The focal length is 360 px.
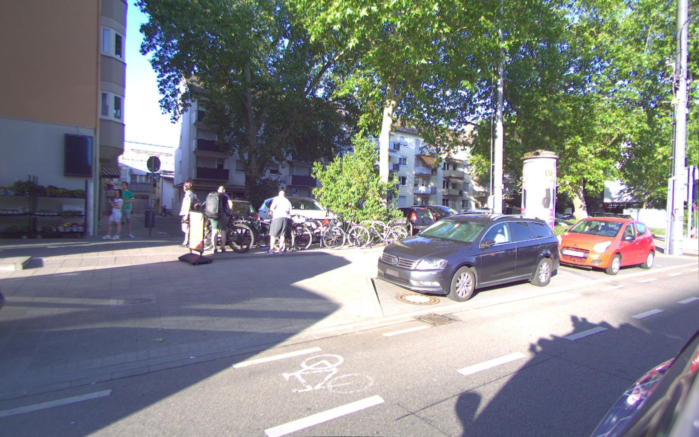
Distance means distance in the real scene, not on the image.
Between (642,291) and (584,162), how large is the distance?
14915mm

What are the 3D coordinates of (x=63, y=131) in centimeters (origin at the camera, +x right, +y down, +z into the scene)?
(-948, -269, 1220)

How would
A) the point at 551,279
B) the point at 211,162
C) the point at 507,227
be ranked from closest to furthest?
the point at 507,227, the point at 551,279, the point at 211,162

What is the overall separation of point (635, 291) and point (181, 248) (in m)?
10.6

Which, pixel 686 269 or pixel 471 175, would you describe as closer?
pixel 686 269

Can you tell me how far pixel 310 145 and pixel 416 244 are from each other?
29789 millimetres

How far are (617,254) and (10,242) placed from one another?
646 inches

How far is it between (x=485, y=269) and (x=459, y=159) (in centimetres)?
5367

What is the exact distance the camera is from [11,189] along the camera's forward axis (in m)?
10.9

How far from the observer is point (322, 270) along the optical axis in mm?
7857

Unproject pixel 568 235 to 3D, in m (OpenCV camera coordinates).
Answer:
(6.44, 0.58, 10.40)

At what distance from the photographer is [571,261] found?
33.3 ft

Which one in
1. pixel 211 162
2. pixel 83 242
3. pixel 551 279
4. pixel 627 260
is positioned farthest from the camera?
pixel 211 162

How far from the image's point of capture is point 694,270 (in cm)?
1038

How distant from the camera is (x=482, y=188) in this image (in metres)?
61.8

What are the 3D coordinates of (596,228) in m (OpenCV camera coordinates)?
(7.87, 0.43, 11.29)

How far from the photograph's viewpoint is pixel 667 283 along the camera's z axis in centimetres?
837

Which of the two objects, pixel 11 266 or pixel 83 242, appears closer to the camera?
pixel 11 266

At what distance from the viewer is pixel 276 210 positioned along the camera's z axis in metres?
9.40

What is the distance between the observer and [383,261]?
6.71 metres

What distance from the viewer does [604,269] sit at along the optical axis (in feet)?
32.8

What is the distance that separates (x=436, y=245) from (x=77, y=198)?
12.3 m

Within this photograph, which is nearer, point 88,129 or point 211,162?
point 88,129
